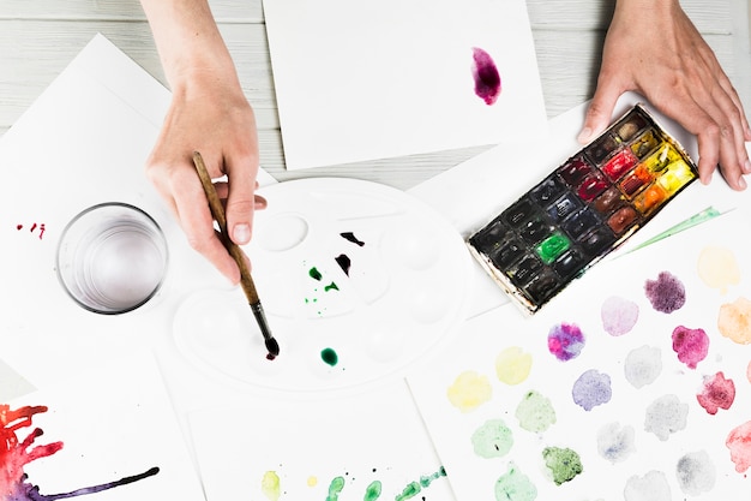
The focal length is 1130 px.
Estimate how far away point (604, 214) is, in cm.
92.0
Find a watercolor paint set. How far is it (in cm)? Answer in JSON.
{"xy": [582, 210], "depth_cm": 92.1}
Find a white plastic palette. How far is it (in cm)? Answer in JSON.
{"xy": [332, 291], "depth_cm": 90.2}
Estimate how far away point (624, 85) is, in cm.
94.8
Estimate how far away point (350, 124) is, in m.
0.931
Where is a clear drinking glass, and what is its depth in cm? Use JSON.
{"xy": [112, 258], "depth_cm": 89.3}
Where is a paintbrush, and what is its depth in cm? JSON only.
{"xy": [236, 255], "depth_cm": 82.9}
